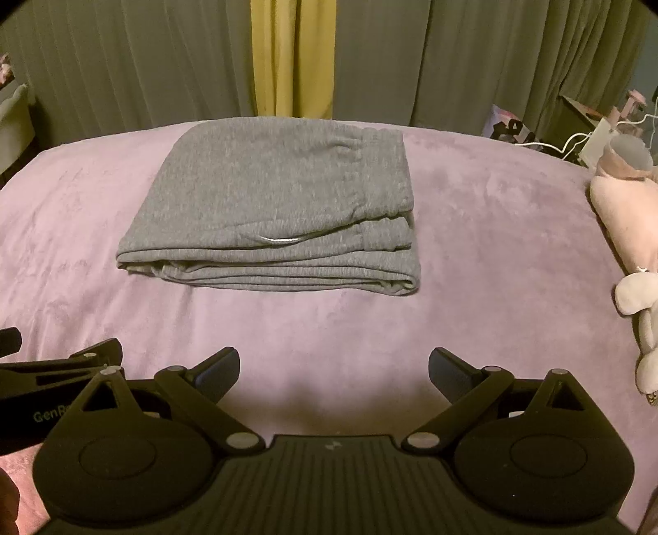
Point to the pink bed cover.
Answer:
[493,255]

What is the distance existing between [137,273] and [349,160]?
0.313m

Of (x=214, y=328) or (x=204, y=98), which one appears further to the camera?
(x=204, y=98)

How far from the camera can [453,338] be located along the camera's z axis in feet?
1.013

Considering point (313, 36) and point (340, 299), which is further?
point (313, 36)

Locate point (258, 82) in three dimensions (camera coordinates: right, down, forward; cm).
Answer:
(-30.2, -77.2, 103.5)

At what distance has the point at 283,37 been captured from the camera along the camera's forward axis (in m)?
0.843

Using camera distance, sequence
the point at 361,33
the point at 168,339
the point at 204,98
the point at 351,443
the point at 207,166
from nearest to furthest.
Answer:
the point at 351,443 → the point at 168,339 → the point at 207,166 → the point at 361,33 → the point at 204,98

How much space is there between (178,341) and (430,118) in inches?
49.76

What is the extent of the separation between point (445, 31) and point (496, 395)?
4.042 ft

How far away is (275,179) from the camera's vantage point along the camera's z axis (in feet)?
1.215

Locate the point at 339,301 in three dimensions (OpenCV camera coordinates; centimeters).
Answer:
(0.7, 3.1, 33.2)

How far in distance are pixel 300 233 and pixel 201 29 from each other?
1095 millimetres

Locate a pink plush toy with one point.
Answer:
(625,197)

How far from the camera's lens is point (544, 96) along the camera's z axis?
90.4 cm

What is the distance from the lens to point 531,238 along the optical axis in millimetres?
383

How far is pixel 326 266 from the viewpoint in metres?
0.321

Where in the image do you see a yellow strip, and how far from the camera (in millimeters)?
(292,58), 929 millimeters

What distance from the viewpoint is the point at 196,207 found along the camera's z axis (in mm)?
345

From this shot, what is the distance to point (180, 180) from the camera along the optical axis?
37.2 cm
